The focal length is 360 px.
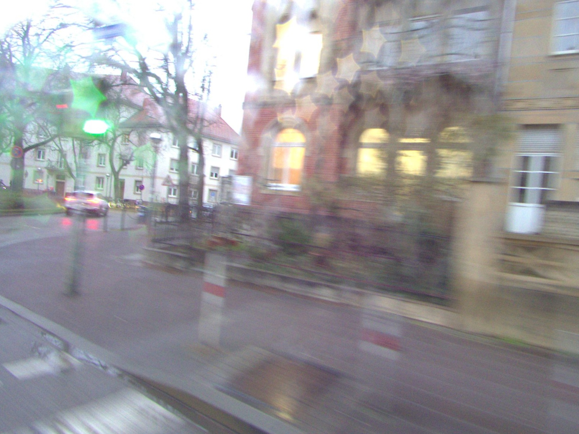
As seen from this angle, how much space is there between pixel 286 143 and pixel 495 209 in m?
9.73

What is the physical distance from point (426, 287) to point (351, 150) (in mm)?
7463

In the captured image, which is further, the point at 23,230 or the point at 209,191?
the point at 209,191

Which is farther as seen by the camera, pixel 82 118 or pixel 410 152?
pixel 410 152

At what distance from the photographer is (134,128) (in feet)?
156

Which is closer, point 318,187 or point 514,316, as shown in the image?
point 514,316

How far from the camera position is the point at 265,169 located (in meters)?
13.7

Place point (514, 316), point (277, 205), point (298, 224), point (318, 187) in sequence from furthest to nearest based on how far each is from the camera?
point (277, 205) → point (318, 187) → point (298, 224) → point (514, 316)

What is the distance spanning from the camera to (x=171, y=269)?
7.50 m

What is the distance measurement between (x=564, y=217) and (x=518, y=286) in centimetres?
426

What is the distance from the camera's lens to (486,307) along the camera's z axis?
4.58m

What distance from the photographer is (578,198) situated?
347 inches

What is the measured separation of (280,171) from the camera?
541 inches

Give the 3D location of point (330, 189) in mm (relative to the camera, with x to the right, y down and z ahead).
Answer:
(1167, -746, 10127)

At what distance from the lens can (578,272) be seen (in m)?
4.16

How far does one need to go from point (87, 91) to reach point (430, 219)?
529 cm

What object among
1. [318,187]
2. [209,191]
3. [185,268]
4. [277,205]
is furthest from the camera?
[209,191]

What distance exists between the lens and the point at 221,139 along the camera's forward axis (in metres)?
49.2

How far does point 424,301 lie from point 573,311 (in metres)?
1.79

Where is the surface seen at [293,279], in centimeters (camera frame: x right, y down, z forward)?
(7, 105, 615)

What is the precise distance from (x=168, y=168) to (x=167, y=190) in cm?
265

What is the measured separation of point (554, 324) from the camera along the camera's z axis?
424 cm

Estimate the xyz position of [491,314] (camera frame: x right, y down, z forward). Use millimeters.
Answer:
(2702, 1253, 4579)
